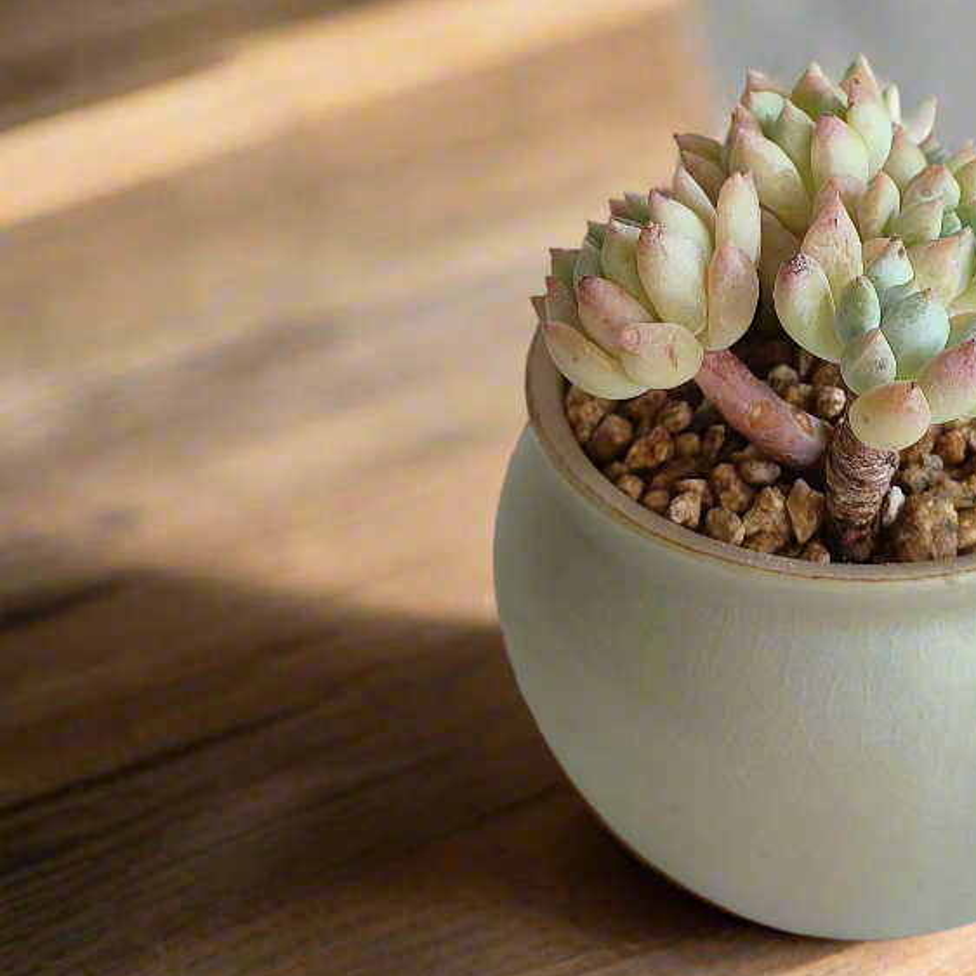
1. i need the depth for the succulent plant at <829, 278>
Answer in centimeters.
about 41.6 centimeters
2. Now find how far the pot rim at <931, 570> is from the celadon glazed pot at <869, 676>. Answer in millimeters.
about 16 millimeters
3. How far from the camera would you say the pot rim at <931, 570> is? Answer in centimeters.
about 41.3 centimeters
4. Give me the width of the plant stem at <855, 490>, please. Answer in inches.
about 0.3 inches
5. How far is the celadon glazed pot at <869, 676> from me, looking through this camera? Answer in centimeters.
about 41.7 centimeters
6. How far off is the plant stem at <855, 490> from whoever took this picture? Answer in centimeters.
about 42.4 centimeters
